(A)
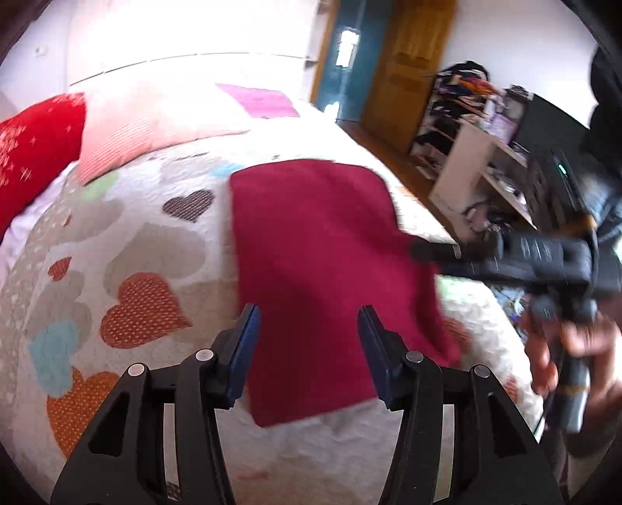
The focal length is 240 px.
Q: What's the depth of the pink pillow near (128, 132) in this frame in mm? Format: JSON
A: {"value_mm": 309}
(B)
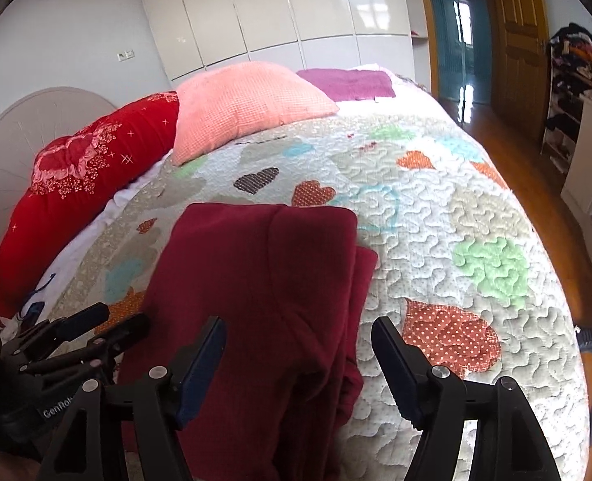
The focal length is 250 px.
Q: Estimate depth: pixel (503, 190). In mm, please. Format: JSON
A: {"value_mm": 278}
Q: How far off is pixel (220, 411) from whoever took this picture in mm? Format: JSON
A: {"value_mm": 110}
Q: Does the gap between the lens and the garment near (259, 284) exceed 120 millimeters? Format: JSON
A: {"value": true}
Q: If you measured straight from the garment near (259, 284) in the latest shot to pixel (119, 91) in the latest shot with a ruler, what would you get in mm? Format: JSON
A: {"value_mm": 2114}
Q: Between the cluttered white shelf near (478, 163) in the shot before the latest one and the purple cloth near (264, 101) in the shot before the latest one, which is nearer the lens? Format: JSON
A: {"value": "purple cloth"}
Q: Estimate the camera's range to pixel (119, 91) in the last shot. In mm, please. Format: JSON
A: {"value_mm": 1333}
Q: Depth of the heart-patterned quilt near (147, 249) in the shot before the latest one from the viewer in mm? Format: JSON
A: {"value_mm": 237}
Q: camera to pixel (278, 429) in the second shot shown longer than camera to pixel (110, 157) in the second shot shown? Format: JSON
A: {"value": false}
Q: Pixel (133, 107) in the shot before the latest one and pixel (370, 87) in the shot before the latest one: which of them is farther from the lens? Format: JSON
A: {"value": "pixel (370, 87) in the shot before the latest one"}
